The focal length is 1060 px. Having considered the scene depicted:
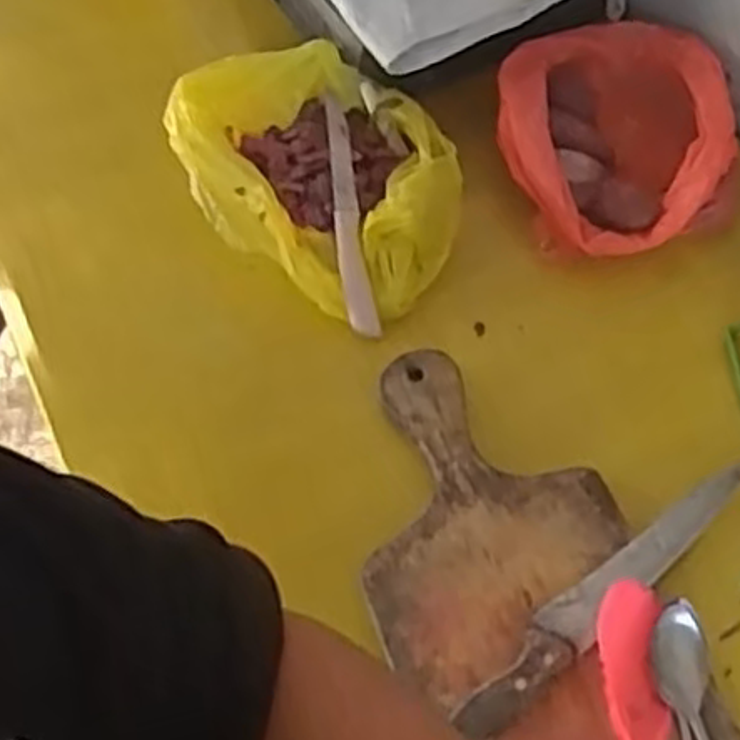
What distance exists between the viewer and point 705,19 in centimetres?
88.9

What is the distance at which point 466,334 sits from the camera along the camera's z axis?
0.809m

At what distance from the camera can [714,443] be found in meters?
0.780

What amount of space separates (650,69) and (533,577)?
18.32 inches

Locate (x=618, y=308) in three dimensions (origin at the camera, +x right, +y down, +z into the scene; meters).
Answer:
(0.195, -0.048, 0.818)

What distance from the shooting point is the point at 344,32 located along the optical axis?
0.870 metres

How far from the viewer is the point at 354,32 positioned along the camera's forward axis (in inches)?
32.81

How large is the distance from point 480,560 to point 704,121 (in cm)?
39.1

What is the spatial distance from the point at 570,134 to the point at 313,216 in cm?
22.9

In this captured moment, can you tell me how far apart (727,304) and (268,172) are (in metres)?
0.377

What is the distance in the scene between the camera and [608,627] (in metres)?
0.639

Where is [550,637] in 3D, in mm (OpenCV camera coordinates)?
(110, 155, 659)

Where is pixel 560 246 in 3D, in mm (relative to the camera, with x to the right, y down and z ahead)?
(151, -97, 824)

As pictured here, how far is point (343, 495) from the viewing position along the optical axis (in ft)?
2.436

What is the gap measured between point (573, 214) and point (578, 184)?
2.6cm

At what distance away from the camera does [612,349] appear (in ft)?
2.646

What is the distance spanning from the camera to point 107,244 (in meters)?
0.872
